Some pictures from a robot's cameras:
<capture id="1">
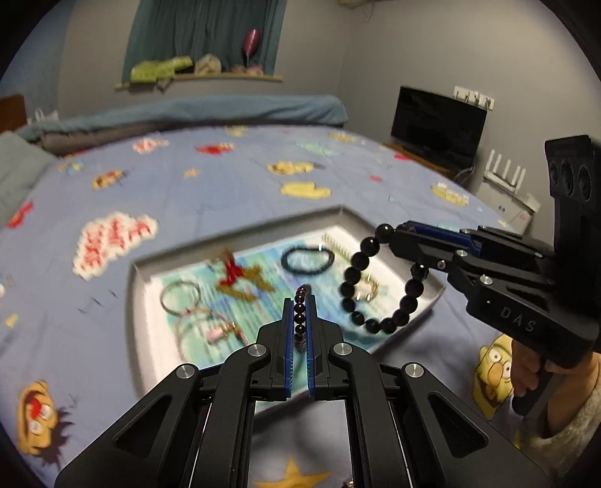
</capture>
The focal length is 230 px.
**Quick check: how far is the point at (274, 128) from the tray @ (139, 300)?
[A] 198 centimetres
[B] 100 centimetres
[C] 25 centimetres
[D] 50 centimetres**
B

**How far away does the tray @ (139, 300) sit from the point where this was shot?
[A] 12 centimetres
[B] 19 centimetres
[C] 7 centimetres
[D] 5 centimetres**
B

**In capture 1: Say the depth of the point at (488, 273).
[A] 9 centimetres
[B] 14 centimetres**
A

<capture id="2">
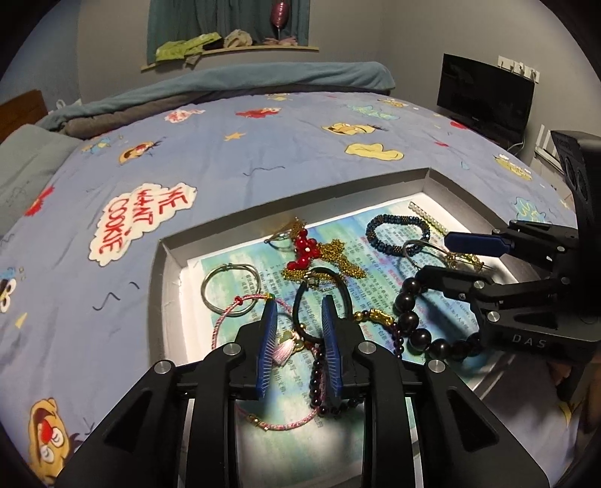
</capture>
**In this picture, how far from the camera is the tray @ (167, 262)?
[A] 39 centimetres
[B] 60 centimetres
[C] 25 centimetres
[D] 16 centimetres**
D

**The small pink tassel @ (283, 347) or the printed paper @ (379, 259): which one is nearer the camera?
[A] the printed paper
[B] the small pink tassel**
B

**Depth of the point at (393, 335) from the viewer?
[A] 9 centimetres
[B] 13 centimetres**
B

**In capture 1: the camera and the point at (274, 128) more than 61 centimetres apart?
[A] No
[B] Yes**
B

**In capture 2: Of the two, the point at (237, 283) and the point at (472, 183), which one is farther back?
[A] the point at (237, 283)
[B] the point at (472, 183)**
B

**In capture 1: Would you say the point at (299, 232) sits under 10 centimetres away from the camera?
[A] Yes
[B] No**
B

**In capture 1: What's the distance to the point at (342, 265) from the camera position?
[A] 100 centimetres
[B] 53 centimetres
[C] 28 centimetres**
C

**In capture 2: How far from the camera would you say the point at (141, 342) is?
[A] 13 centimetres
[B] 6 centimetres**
A

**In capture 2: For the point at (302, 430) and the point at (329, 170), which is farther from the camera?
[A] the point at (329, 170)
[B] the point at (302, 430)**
A

